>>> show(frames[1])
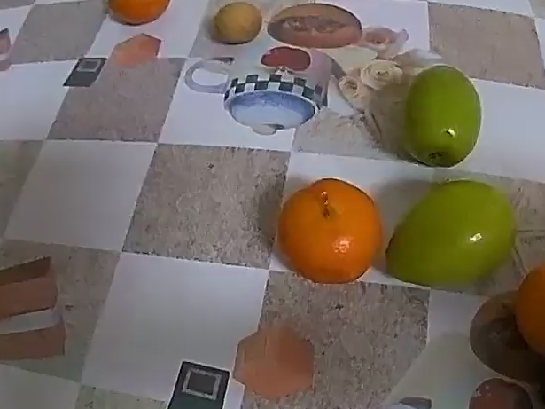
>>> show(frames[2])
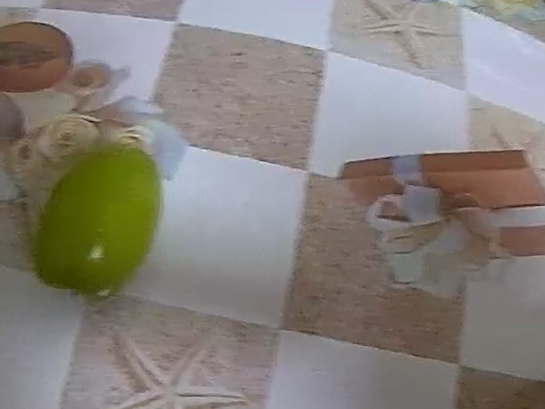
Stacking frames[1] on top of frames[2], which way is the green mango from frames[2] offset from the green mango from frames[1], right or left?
left
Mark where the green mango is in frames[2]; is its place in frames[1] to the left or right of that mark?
right
